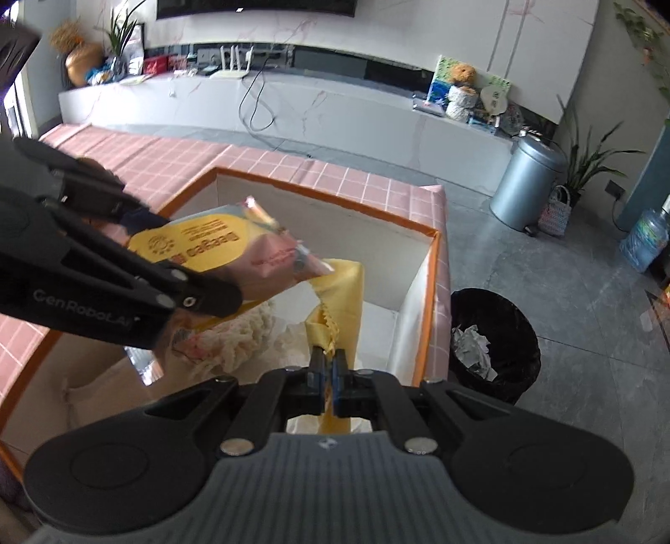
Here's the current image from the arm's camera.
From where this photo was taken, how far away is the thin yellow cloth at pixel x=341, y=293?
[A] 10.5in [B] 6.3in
[B] 6.3in
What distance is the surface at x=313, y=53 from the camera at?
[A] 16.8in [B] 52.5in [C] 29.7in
[B] 52.5in
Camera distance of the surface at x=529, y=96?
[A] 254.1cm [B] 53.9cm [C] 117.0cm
[C] 117.0cm
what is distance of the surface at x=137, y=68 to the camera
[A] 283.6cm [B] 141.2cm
[B] 141.2cm
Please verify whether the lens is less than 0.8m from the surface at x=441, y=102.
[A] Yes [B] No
[B] No
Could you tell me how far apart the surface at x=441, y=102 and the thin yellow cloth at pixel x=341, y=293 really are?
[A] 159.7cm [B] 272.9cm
[A] 159.7cm
